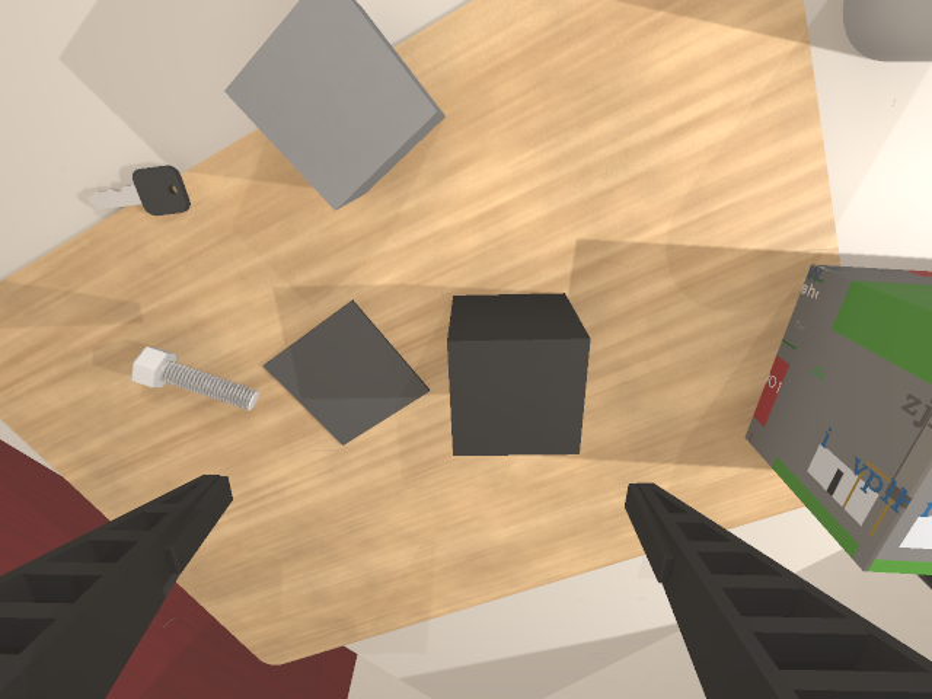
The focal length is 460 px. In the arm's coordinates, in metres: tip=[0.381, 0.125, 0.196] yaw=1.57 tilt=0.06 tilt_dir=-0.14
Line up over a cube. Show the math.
Cube: pixel (516, 374)
Where the gripper would land: (450, 321)
Error right in the picture ≈ 0.029 m
Error up in the picture ≈ 0.000 m
Picture right, in the arm's axes = (cos(yaw), sin(yaw)) = (cos(1.57), sin(1.57)) = (0.001, 1.000)
Picture up, in the arm's axes = (-sin(yaw), cos(yaw)) = (-1.000, 0.001)
Move = error right * picture right + error up * picture up = 0.029 * (0.001, 1.000) + 0.000 * (-1.000, 0.001) = (0.000, 0.029) m
Goal = tip + move = (0.381, 0.125) + (0.000, 0.029) = (0.381, 0.154) m
Distance to move = sqrt(0.000^2 + 0.029^2) = 0.029 m
Lined up before moving (within 0.02 m)? 0.029 >= 0.02, so no
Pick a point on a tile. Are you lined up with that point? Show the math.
Tile: pixel (347, 374)
Where the gripper would land: (450, 321)
Error right in the picture ≈ -0.057 m
Error up in the picture ≈ -0.031 m
Picture right, in the arm's axes = (cos(yaw), sin(yaw)) = (cos(1.57), sin(1.57)) = (0.001, 1.000)
Picture up, in the arm's axes = (-sin(yaw), cos(yaw)) = (-1.000, 0.001)
Move = error right * picture right + error up * picture up = -0.057 * (0.001, 1.000) + (-0.031) * (-1.000, 0.001) = (0.031, -0.057) m
Goal = tip + move = (0.381, 0.125) + (0.031, -0.057) = (0.412, 0.068) m
Distance to move = sqrt(0.031^2 + (-0.057)^2) = 0.065 m
Lined up (within 0.02 m)? 0.065 >= 0.02, so no
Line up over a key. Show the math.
Key: pixel (147, 192)
Where the gripper would land: (450, 321)
Error right in the picture ≈ -0.138 m
Error up in the picture ≈ 0.062 m
Picture right, in the arm's axes = (cos(yaw), sin(yaw)) = (cos(1.57), sin(1.57)) = (0.001, 1.000)
Picture up, in the arm's axes = (-sin(yaw), cos(yaw)) = (-1.000, 0.001)
Move = error right * picture right + error up * picture up = -0.138 * (0.001, 1.000) + 0.062 * (-1.000, 0.001) = (-0.062, -0.138) m
Goal = tip + move = (0.381, 0.125) + (-0.062, -0.138) = (0.319, -0.013) m
Distance to move = sqrt((-0.062)^2 + (-0.138)^2) = 0.151 m
Lined up before moving (within 0.02 m)? 0.151 >= 0.02, so no
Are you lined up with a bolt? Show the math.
Bolt: pixel (172, 372)
Where the gripper would land: (450, 321)
Error right in the picture ≈ -0.145 m
Error up in the picture ≈ -0.026 m
Picture right, in the arm's axes = (cos(yaw), sin(yaw)) = (cos(1.57), sin(1.57)) = (0.001, 1.000)
Picture up, in the arm's axes = (-sin(yaw), cos(yaw)) = (-1.000, 0.001)
Move = error right * picture right + error up * picture up = -0.145 * (0.001, 1.000) + (-0.026) * (-1.000, 0.001) = (0.026, -0.145) m
Goal = tip + move = (0.381, 0.125) + (0.026, -0.145) = (0.407, -0.020) m
Distance to move = sqrt(0.026^2 + (-0.145)^2) = 0.147 m
Lined up (within 0.02 m)? 0.147 >= 0.02, so no
